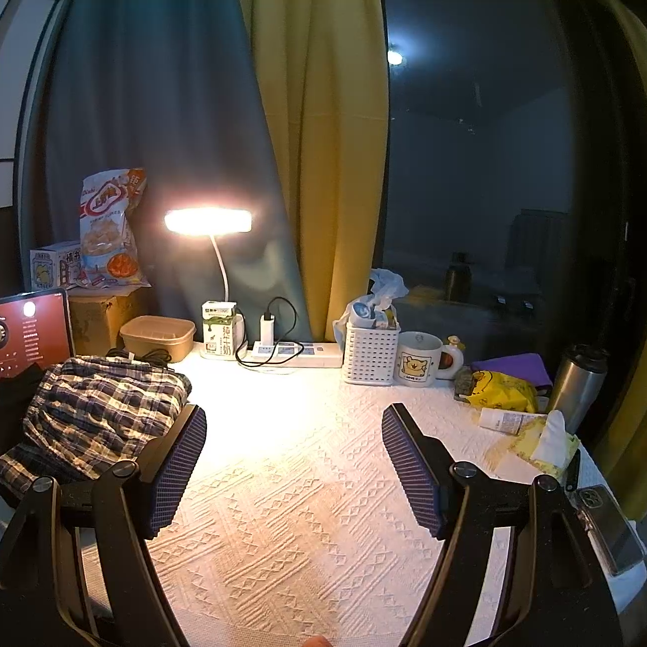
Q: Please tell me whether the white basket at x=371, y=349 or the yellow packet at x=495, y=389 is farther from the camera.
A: The white basket
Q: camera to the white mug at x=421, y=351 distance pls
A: 53.4cm
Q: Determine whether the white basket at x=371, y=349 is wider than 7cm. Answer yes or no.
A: Yes
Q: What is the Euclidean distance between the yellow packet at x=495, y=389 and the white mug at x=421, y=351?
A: 16.0cm
